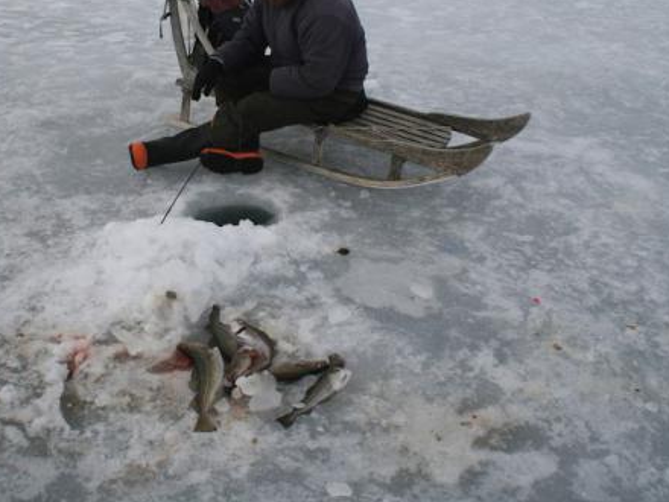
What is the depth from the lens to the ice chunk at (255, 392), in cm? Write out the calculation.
Edges: (234, 393), (282, 393)
Real size across the view ≈ 17.8 cm
Apparent size = 282 − 234 = 48 px
Focal length ≈ 750 px
Depth = focal length × real size ÷ apparent size = 750 × 17.8 ÷ 48 = 278.1 cm
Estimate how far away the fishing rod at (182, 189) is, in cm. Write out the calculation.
Edges: (199, 162), (160, 224)
Real size across the view ≈ 42.0 cm
Apparent size = √((199 − 160)² + (224 − 162)²) = 73 px
Depth = focal length × real size ÷ apparent size = 750 × 42.0 ÷ 73 = 431.5 cm
